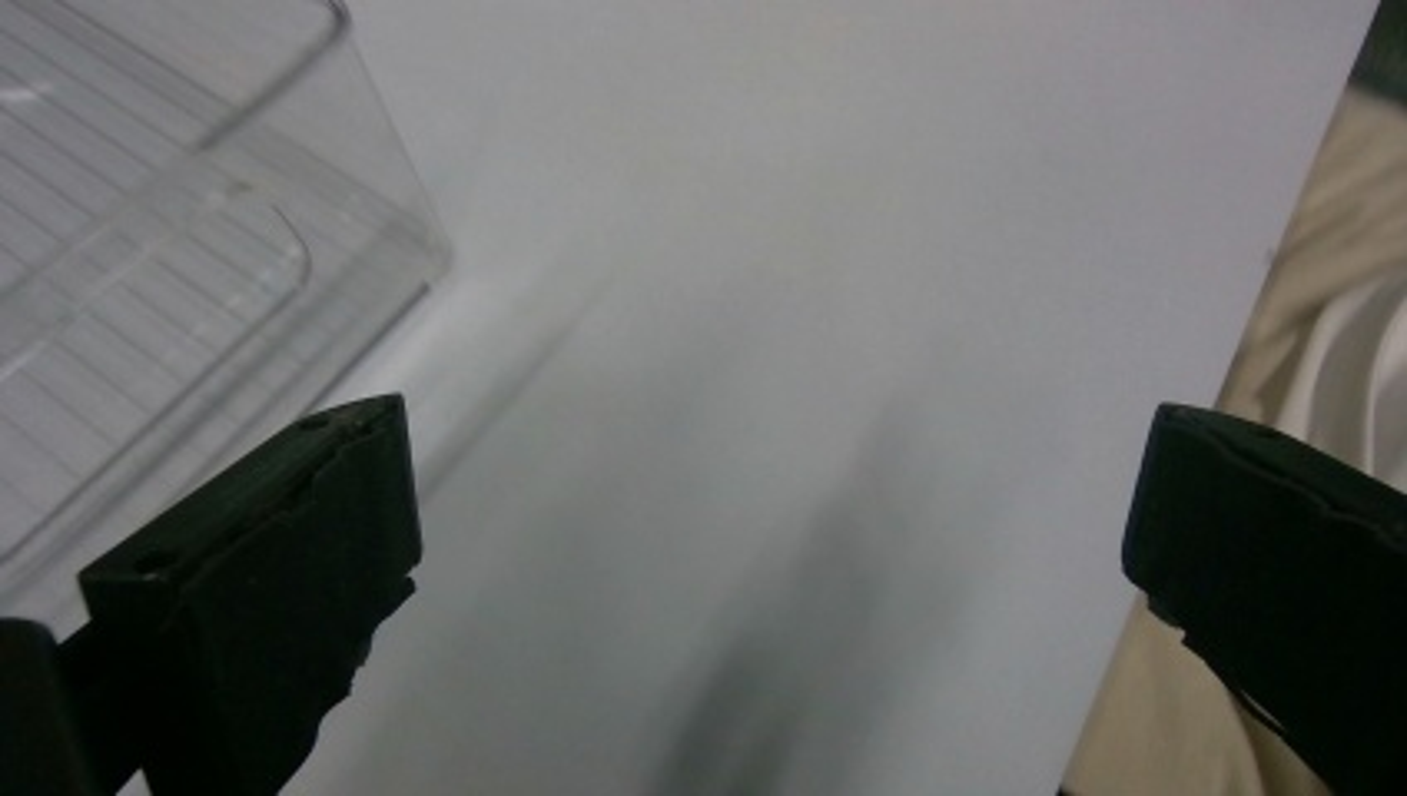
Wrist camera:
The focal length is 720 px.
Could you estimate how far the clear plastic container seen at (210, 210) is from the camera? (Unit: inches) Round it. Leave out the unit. 5
